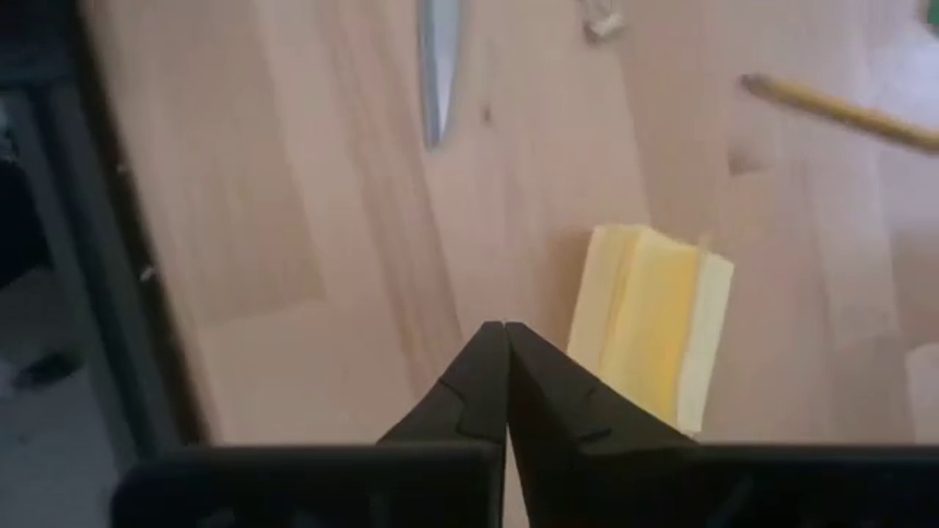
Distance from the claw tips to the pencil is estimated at 8.1in.
